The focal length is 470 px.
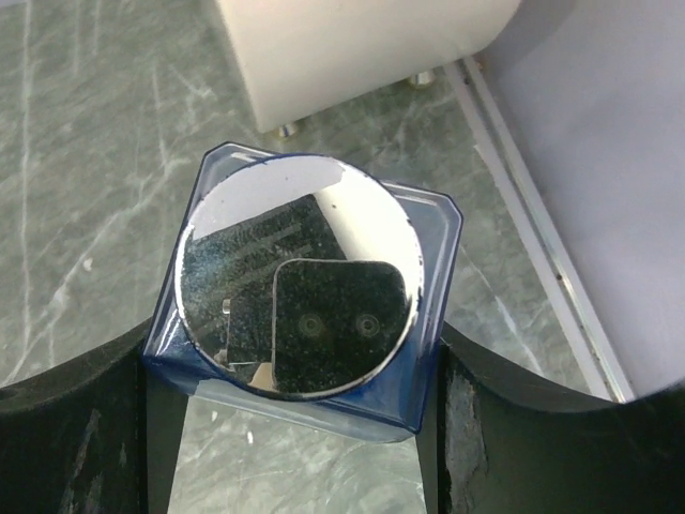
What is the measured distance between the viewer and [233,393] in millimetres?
106

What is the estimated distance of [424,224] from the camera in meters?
0.117

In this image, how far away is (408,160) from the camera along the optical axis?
15.59 inches

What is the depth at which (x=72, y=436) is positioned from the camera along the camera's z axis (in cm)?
6.9

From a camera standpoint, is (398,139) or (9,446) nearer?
(9,446)

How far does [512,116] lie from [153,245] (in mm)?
336

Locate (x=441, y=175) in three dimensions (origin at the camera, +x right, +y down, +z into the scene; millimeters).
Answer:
(83, -69, 396)

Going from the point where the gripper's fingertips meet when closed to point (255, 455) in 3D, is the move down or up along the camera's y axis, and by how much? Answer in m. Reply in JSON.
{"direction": "down", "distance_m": 0.132}

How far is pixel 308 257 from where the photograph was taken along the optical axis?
0.311ft

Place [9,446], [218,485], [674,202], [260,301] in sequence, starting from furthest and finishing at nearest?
1. [218,485]
2. [674,202]
3. [260,301]
4. [9,446]

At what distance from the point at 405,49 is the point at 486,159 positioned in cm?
17.1

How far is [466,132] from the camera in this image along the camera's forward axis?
0.404m

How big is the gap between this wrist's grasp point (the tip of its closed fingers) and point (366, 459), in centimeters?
24.5

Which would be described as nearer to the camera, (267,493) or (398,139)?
(267,493)

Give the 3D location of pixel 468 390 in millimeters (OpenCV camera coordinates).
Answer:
(22, 23, 83)

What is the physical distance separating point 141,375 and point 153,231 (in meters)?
0.299

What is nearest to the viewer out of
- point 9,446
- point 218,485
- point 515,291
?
point 9,446

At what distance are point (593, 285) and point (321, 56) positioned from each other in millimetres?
308

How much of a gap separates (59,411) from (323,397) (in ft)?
0.147

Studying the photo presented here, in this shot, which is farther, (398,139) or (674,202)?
(398,139)

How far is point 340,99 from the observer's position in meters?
0.300

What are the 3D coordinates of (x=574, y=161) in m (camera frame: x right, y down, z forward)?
(0.188, -0.078, 0.384)

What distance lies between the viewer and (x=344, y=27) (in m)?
0.226

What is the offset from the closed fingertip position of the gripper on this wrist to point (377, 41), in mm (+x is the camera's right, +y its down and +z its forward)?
(31, -132, 96)

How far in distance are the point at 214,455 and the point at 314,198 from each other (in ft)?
1.015

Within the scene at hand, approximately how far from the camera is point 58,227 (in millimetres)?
367

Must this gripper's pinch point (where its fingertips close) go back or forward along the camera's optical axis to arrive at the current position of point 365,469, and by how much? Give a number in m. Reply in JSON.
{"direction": "forward", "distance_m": 0.201}
